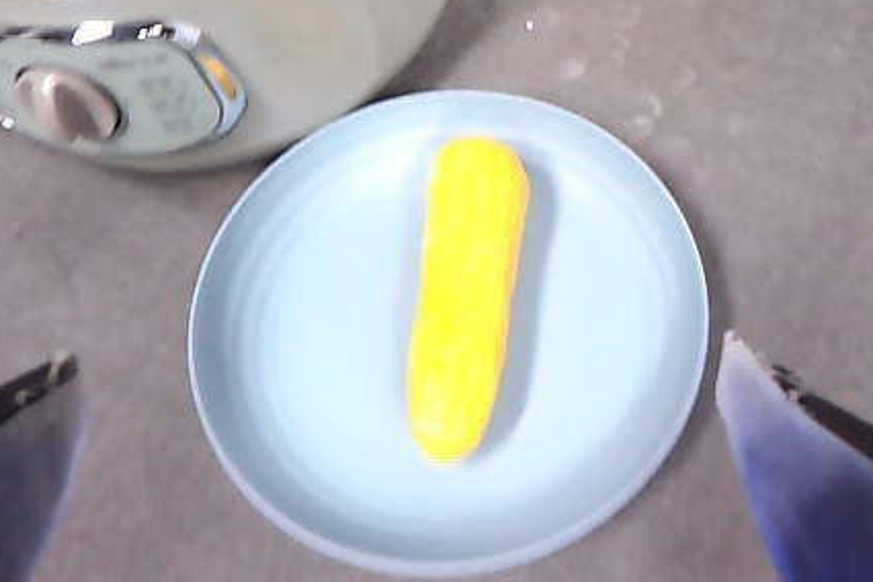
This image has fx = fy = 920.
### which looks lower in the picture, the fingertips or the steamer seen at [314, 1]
the fingertips

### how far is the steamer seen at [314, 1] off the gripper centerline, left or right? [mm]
37 millimetres to the left

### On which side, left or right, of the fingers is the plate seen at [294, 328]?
left

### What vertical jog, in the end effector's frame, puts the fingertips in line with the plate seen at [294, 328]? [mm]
115 millimetres down

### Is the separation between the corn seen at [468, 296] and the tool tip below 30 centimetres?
yes

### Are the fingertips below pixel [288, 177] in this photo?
yes

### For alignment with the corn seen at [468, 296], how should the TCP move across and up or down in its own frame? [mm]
21 millimetres to the right and 82 millimetres down

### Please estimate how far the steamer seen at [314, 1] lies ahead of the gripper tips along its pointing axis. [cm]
~24.3 centimetres

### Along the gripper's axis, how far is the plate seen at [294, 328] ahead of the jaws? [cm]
~22.2 centimetres

